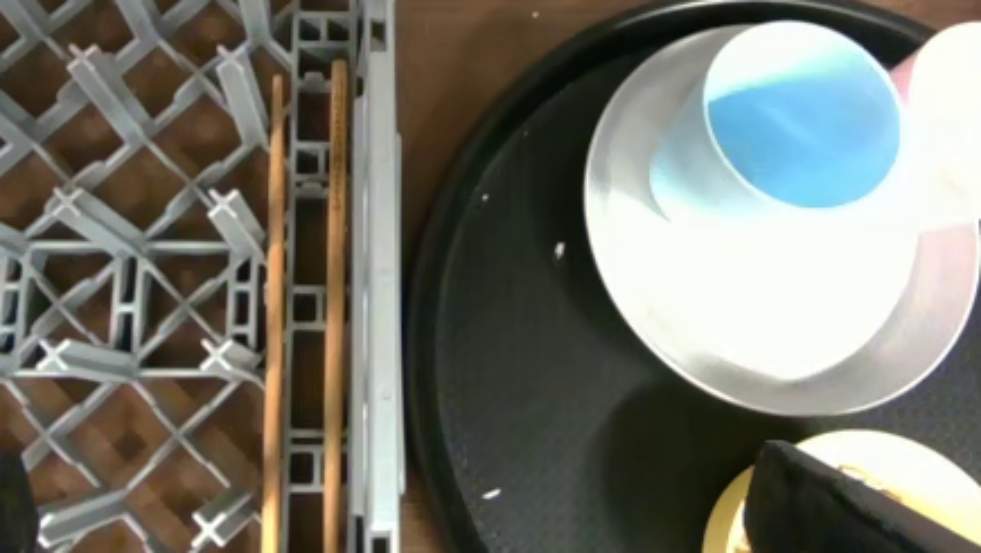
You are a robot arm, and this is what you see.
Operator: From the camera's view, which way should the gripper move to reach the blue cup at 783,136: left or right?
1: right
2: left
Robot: 1
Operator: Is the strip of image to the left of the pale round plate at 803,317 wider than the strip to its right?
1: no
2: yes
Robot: 2
